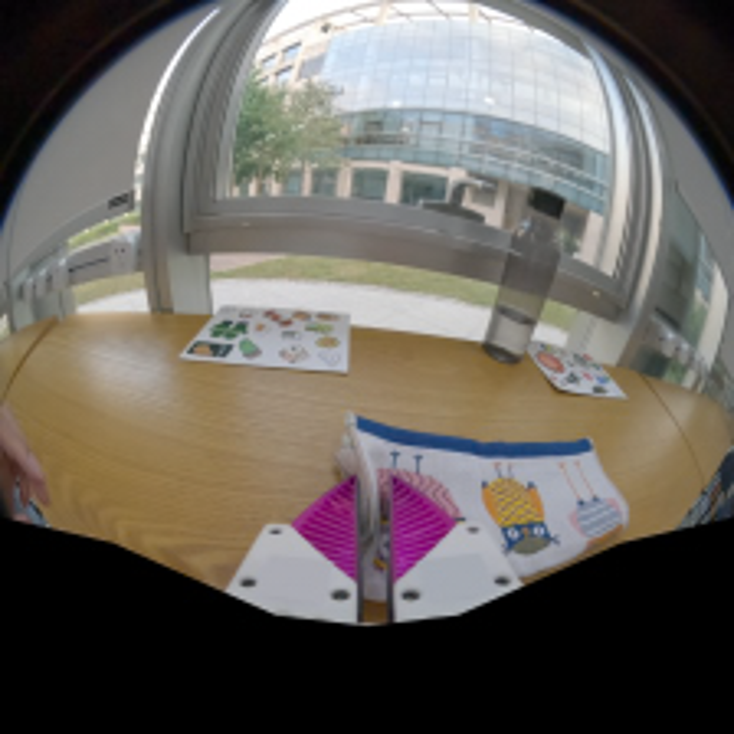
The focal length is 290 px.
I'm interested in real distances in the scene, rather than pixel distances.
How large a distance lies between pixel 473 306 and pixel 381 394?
442mm

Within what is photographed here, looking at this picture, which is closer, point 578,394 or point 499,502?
point 499,502

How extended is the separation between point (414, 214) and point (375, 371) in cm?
26.2

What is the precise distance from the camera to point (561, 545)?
0.473ft

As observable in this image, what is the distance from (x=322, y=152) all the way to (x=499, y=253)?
332mm

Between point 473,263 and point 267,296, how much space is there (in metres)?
0.463

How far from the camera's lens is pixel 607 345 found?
489mm

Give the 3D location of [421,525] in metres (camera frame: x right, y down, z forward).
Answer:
(0.021, 0.062, 0.097)

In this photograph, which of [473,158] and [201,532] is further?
[473,158]

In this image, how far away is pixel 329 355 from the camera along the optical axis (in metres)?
0.336

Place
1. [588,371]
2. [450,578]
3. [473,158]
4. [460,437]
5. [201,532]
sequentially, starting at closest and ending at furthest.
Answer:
[450,578]
[201,532]
[460,437]
[473,158]
[588,371]

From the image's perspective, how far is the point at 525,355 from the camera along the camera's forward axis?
409 millimetres

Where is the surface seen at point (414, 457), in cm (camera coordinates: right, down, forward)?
(3.8, 7.4, 22.2)

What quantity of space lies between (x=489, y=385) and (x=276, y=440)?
25.2 centimetres

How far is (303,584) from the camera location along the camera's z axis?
64mm

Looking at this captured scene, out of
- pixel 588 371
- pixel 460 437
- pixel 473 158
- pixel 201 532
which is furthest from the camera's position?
pixel 588 371

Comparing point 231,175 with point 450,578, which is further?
point 231,175

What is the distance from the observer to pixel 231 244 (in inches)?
15.56

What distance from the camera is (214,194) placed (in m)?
0.365

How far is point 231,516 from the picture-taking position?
0.533 feet

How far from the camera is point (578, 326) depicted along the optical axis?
0.621 metres

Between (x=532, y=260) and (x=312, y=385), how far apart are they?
0.994ft

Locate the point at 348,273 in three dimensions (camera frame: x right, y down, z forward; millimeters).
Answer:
(-41, -203, 606)
